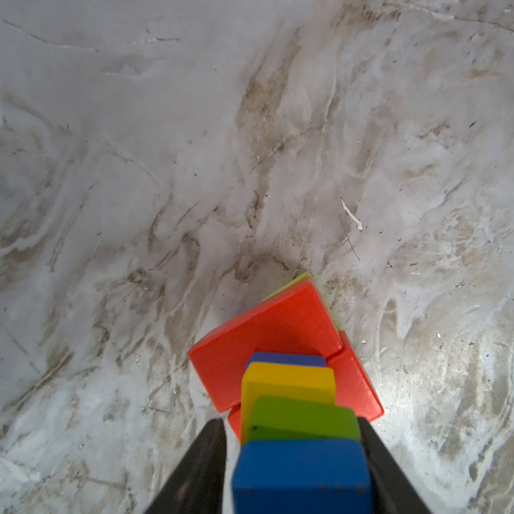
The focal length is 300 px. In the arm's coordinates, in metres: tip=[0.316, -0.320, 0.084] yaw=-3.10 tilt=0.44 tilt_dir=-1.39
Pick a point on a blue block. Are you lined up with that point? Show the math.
Blue block: pixel (296, 480)
Where the gripper would land: (296, 358)
Error right in the picture ≈ 0.003 m
Error up in the picture ≈ 0.010 m (as if seen from straight overhead; perspective puts the point's pixel below the landing spot)
Picture right, in the arm's axes = (cos(yaw), sin(yaw)) = (cos(-3.10), sin(-3.10)) = (-0.999, -0.042)
Picture up, in the arm's axes = (-sin(yaw), cos(yaw)) = (0.042, -0.999)
Move = error right · picture right + error up · picture up = 0.003 · (-0.999, -0.042) + 0.010 · (0.042, -0.999) = (-0.003, -0.010) m
Target = tip + move = (0.316, -0.320) + (-0.003, -0.010) = (0.313, -0.330) m
Distance to move = √((-0.003)² + (-0.010)²) = 0.010 m
Lined up (within 0.02 m)? 0.010 < 0.02, so yes
